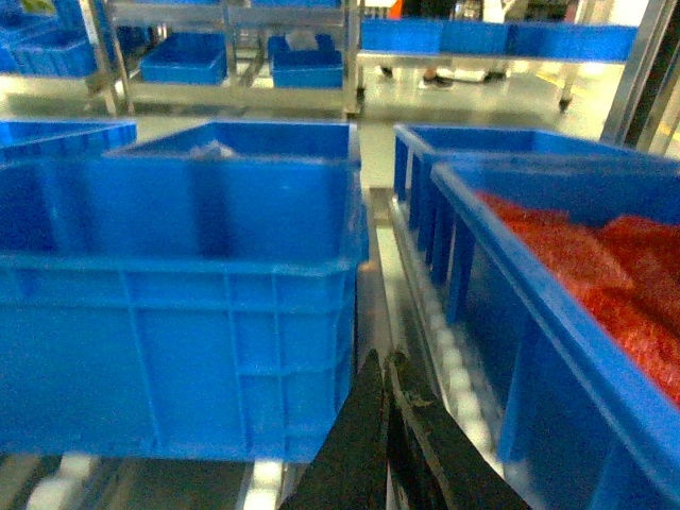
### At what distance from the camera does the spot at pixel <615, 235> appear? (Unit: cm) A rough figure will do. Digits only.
49

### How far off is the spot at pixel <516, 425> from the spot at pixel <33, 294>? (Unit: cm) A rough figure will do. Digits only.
33

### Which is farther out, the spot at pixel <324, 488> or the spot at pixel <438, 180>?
spot at pixel <438, 180>

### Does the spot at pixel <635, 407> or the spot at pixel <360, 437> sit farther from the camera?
spot at pixel <635, 407>

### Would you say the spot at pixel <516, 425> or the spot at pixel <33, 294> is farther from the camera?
spot at pixel <516, 425>

